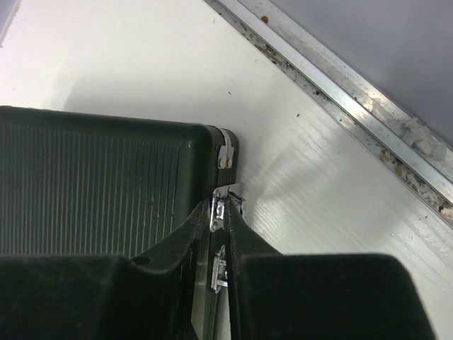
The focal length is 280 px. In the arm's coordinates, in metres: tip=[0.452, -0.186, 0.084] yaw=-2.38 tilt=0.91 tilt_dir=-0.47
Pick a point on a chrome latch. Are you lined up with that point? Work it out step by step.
Chrome latch: pixel (219, 279)
Going straight down, the gripper lands at: (254, 195)
Offset right in the image ≈ -0.015 m
Offset up in the image ≈ -0.055 m
Image right, in the arm's axes = (cos(yaw), sin(yaw)) = (cos(-2.38), sin(-2.38)) = (-0.724, -0.690)
Image up, in the arm's axes = (-sin(yaw), cos(yaw)) = (0.690, -0.724)
Move = offset right × image right + offset up × image up = -0.015 × (-0.724, -0.690) + (-0.055) × (0.690, -0.724) = (-0.027, 0.050) m
New position = tip + move = (0.452, -0.186) + (-0.027, 0.050) = (0.425, -0.136) m
Distance to move = √((-0.027)² + 0.050²) = 0.057 m
Lined up (within 0.02 m)? 0.057 ≥ 0.02, so no
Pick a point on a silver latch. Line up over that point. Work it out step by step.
Silver latch: pixel (227, 150)
Going straight down, the gripper lands at: (254, 195)
Offset right in the image ≈ -0.008 m
Offset up in the image ≈ 0.032 m
Image right, in the arm's axes = (cos(yaw), sin(yaw)) = (cos(-2.38), sin(-2.38)) = (-0.724, -0.690)
Image up, in the arm's axes = (-sin(yaw), cos(yaw)) = (0.690, -0.724)
Move = offset right × image right + offset up × image up = -0.008 × (-0.724, -0.690) + 0.032 × (0.690, -0.724) = (0.028, -0.018) m
New position = tip + move = (0.452, -0.186) + (0.028, -0.018) = (0.480, -0.204) m
Distance to move = √(0.028² + (-0.018)²) = 0.033 m
Lined up to begin with (within 0.02 m)? 0.033 ≥ 0.02, so no
